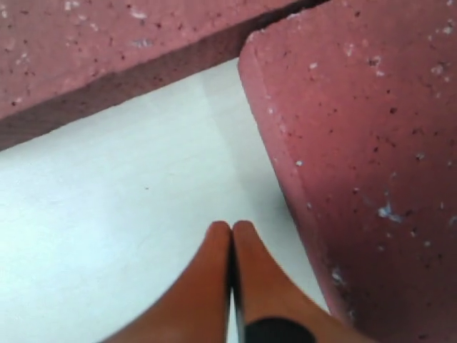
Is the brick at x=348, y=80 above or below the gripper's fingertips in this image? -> Above.
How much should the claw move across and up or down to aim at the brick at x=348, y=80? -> 3.5 centimetres to the right, then 5.6 centimetres up.
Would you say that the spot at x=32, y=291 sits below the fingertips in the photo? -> Yes.
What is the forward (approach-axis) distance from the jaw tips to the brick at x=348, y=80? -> Approx. 0.7 centimetres.
